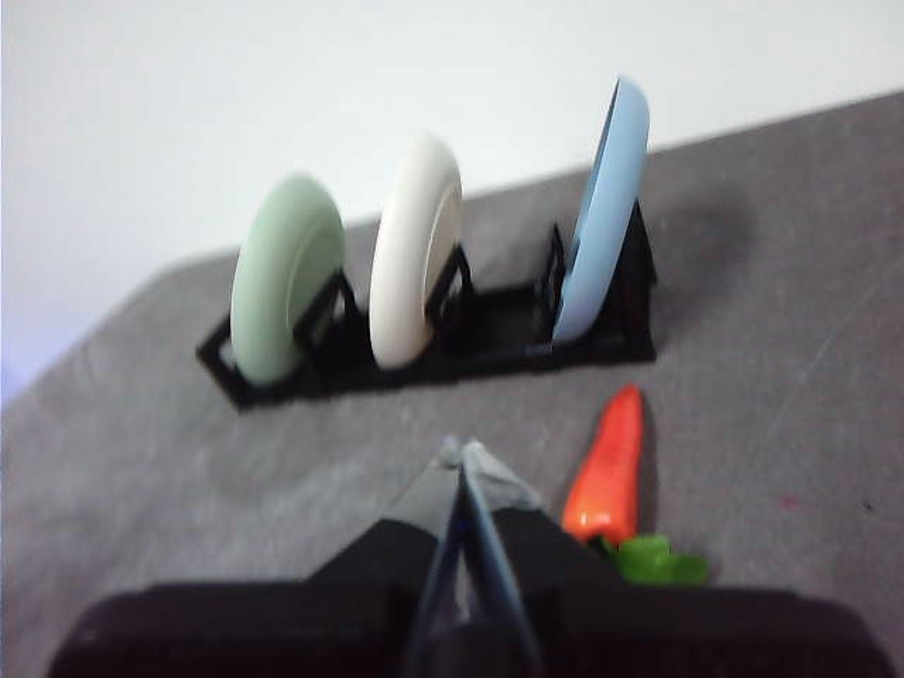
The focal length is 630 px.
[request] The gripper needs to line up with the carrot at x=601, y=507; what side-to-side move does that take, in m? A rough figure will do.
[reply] 0.07 m to the right.
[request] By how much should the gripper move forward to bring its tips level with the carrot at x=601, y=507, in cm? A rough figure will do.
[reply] Approximately 17 cm.
